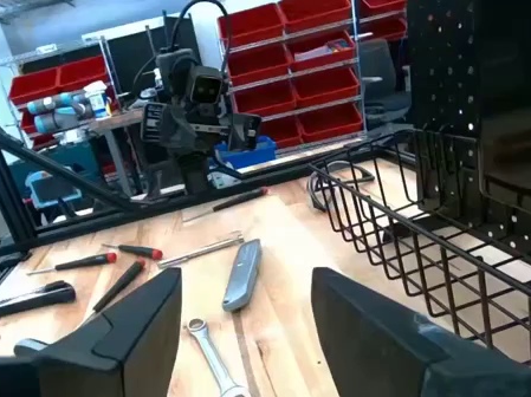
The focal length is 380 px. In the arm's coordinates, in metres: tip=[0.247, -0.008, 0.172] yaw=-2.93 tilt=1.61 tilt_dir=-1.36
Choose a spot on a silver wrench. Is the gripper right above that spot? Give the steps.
Silver wrench: at (234, 391)
Going straight down, the gripper lands: below the image
Gap right in the image ≈ -0.040 m
Gap up in the image ≈ 0.145 m
Image right, in the arm's axes = (cos(yaw), sin(yaw)) = (cos(-2.93), sin(-2.93)) = (-0.978, -0.210)
Image up, in the arm's axes = (-sin(yaw), cos(yaw)) = (0.210, -0.978)
Move = gap right × image right + gap up × image up = -0.040 × (-0.978, -0.210) + 0.145 × (0.210, -0.978) = (0.070, -0.133) m
Goal = tip + move = (0.247, -0.008) + (0.070, -0.133) = (0.317, -0.141) m
Distance to move = √(0.070² + (-0.133)²) = 0.150 m
Lined up (within 0.02 m)? 0.150 ≥ 0.02, so no
